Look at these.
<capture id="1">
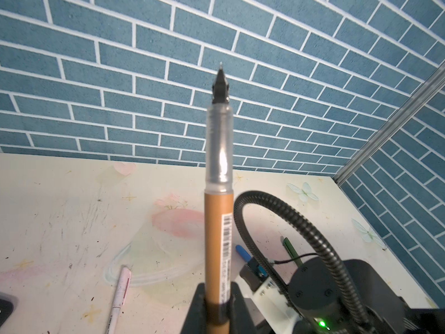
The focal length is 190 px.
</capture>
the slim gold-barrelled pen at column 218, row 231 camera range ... 2.7 in
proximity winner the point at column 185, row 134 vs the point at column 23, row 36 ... the point at column 23, row 36
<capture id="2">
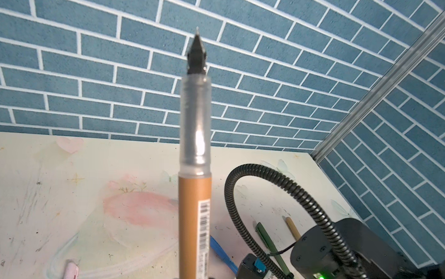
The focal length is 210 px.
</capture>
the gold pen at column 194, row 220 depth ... 2.6 in
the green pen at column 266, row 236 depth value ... 18.6 in
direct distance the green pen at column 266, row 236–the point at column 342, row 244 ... 13.4 in
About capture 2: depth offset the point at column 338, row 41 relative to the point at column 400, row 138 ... -5.3 in
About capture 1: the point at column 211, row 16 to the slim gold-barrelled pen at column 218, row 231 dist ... 15.9 in
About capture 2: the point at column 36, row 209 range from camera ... 12.1 in
